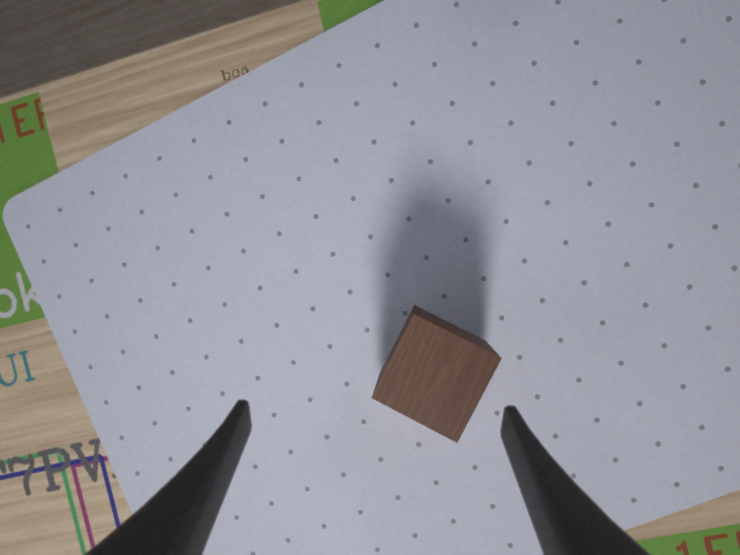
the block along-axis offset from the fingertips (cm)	5.1
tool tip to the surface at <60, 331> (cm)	20.2
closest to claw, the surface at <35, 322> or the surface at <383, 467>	surface at <383, 467>
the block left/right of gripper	right
